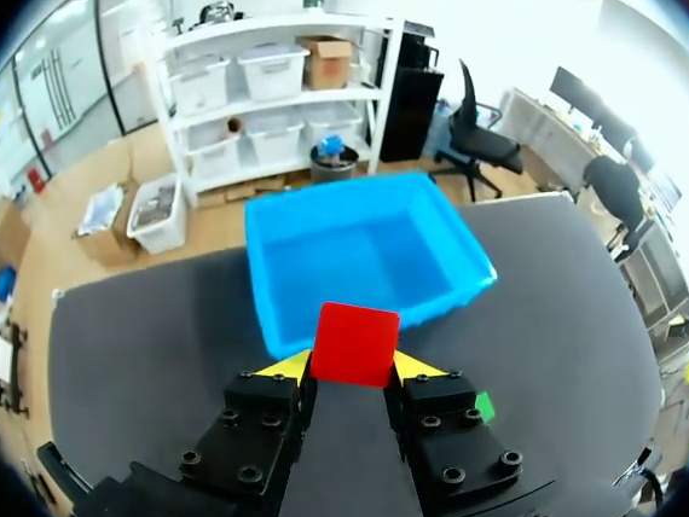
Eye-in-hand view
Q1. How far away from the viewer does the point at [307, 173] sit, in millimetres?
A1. 1480

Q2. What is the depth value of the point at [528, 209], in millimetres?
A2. 420

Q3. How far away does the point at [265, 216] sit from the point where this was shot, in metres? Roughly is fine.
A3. 0.27

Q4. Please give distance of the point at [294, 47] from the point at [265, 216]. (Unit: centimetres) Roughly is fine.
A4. 113

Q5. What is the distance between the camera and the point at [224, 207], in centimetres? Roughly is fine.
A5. 135

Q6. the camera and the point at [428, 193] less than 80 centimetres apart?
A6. yes

